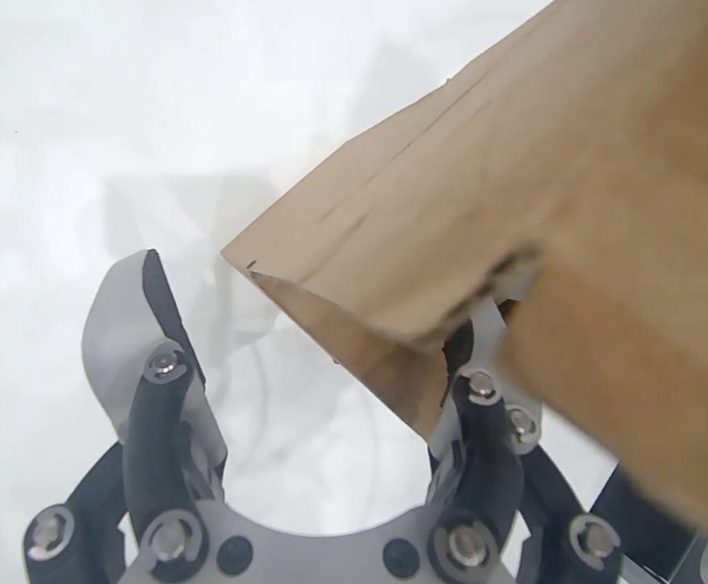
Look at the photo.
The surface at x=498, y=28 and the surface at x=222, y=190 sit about 6.7 in from each other.
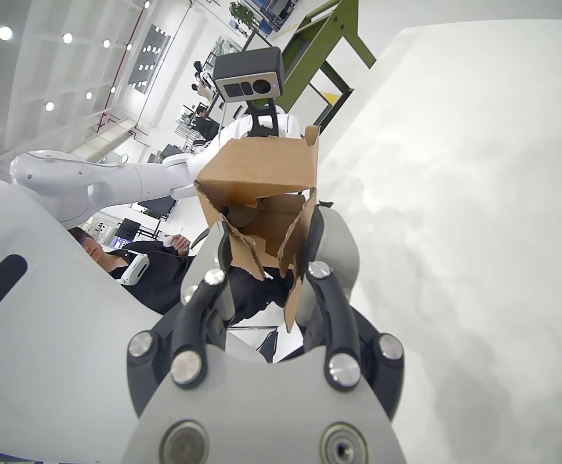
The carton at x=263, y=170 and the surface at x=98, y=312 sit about 11.1 in from each other.
